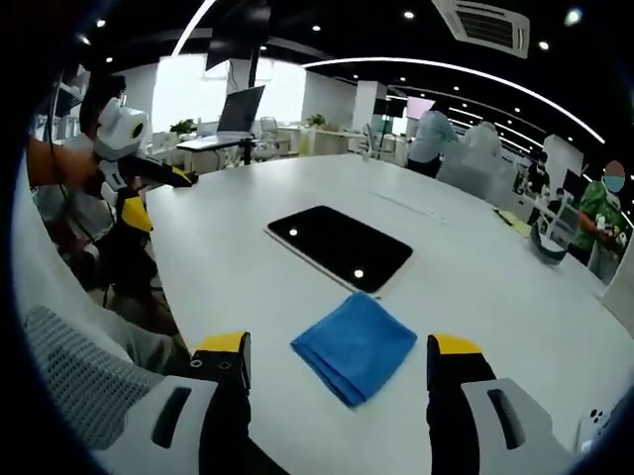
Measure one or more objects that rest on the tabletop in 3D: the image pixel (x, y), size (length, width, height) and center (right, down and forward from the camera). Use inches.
blue cloth: [357, 347]; [4.0, 3.7, 0.7]; [1.6, 4.4, 7.4] in

